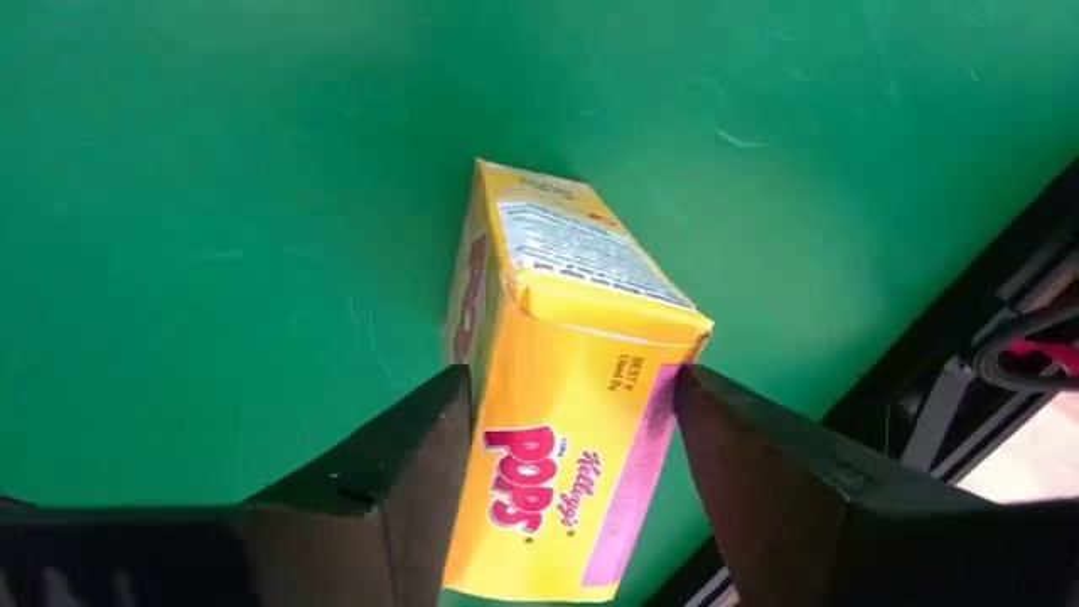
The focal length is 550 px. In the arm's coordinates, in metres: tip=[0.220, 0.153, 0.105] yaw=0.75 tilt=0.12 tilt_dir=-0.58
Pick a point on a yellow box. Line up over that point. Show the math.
Yellow box: pixel (565, 397)
Spot straight below the gripper: (586, 392)
Offset right in the image ≈ -0.005 m
Offset up in the image ≈ 0.008 m
Image right, in the arm's axes = (cos(yaw), sin(yaw)) = (cos(0.75), sin(0.75)) = (0.732, 0.682)
Image up, in the arm's axes = (-sin(yaw), cos(yaw)) = (-0.682, 0.732)
Move = offset right × image right + offset up × image up = -0.005 × (0.732, 0.682) + 0.008 × (-0.682, 0.732) = (-0.009, 0.002) m
New position = tip + move = (0.220, 0.153) + (-0.009, 0.002) = (0.211, 0.155) m
Distance to move = √((-0.009)² + 0.002²) = 0.009 m
Lined up to begin with (within 0.02 m)? 0.009 < 0.02, so yes
